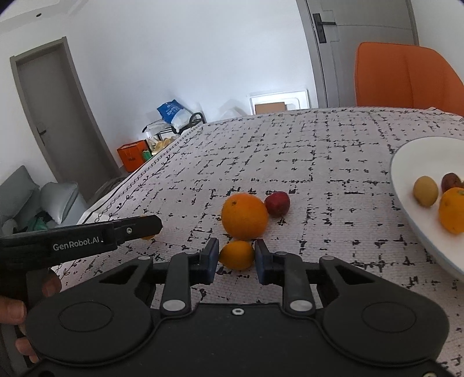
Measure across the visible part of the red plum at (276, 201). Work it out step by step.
Actual size ≈ 2.4 cm
Edges: (273, 192), (283, 216)
Size in the image = sqrt((283 - 273)^2 + (216 - 192)^2) = 26 px
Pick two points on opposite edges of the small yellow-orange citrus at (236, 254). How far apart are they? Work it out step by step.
Actual size ≈ 1.9 cm
Edges: (235, 270), (238, 240)
Size in the image = sqrt((238 - 235)^2 + (270 - 240)^2) = 30 px
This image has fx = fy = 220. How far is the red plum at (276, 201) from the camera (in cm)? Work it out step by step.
Distance from the camera = focal length * actual size / size in the image = 220 * 2.4 / 26 = 20.3 cm
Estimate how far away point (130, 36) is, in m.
1.477
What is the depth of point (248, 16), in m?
1.202
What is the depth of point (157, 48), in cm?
153.0
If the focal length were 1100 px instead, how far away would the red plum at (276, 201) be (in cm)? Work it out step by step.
Distance from the camera = focal length * actual size / size in the image = 1100 * 2.4 / 26 = 101.5 cm
